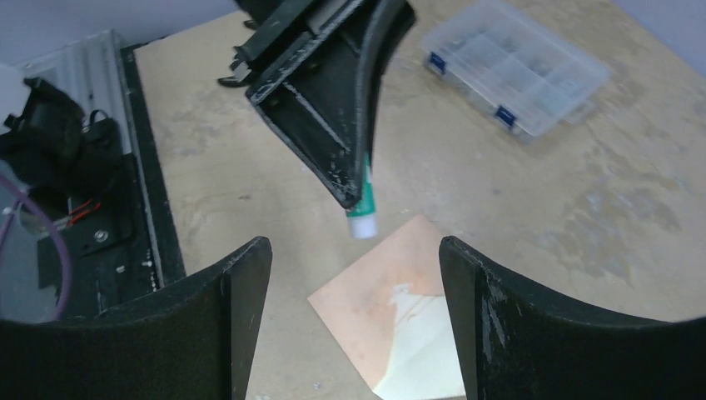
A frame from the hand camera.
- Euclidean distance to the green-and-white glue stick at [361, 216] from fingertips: 7.9 centimetres
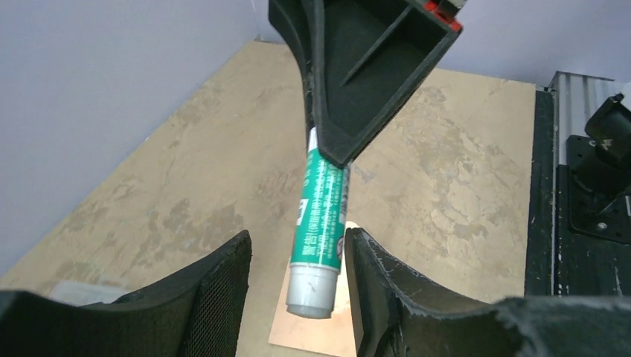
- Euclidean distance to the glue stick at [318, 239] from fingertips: 3.1 centimetres
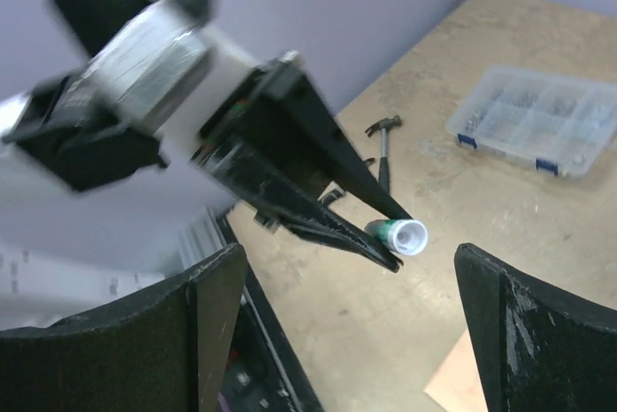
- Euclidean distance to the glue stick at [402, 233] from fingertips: 6.1 centimetres
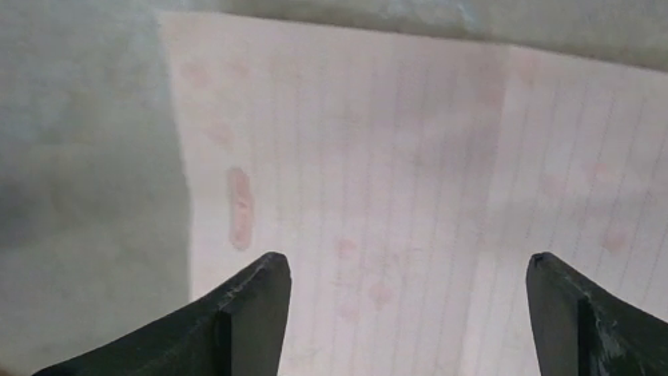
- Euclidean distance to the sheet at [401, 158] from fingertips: 6.4 centimetres
